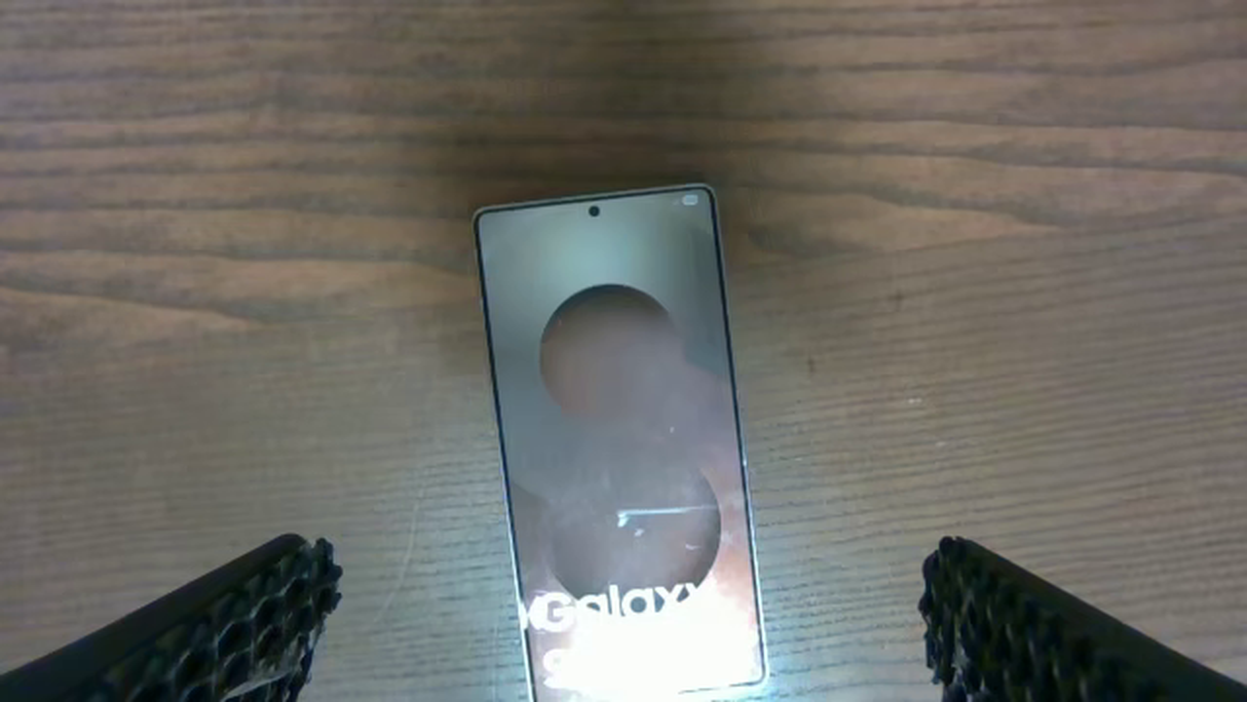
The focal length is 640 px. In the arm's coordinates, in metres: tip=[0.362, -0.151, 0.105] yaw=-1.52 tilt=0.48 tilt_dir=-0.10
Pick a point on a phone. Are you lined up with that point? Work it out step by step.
Phone: at (604, 301)
Where the gripper would land: (599, 467)
Gap right in the picture: about 0.002 m
Gap up in the picture: about 0.052 m
Picture right, in the arm's axes = (cos(yaw), sin(yaw)) = (cos(-1.52), sin(-1.52)) = (0.051, -0.999)
Picture up, in the arm's axes = (-sin(yaw), cos(yaw)) = (0.999, 0.051)
Move = gap right * picture right + gap up * picture up = 0.002 * (0.051, -0.999) + 0.052 * (0.999, 0.051) = (0.052, 0.001) m
Goal = tip + move = (0.362, -0.151) + (0.052, 0.001) = (0.414, -0.150) m
Length of the move = sqrt(0.052^2 + 0.001^2) = 0.052 m
Lined up (within 0.02 m)? 0.052 >= 0.02, so no
